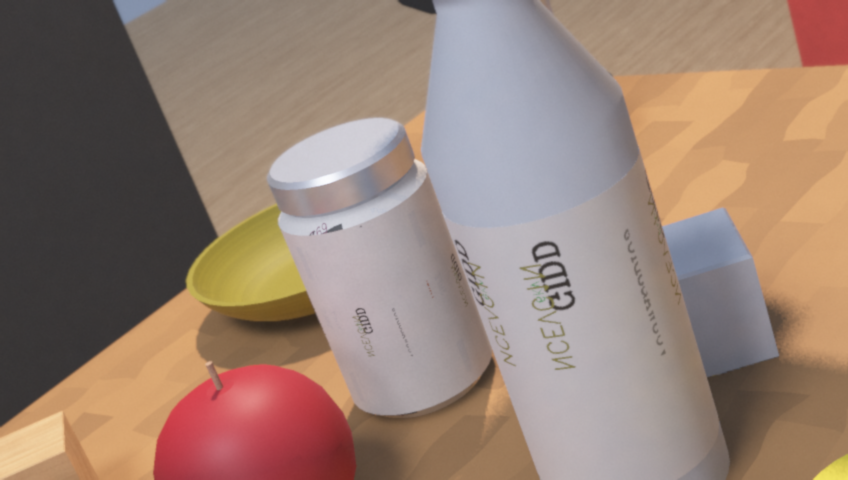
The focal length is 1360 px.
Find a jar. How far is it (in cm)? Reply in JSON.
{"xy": [380, 268], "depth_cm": 50.3}
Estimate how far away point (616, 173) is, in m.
0.387
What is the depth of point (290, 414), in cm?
45.6
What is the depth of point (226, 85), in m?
4.359
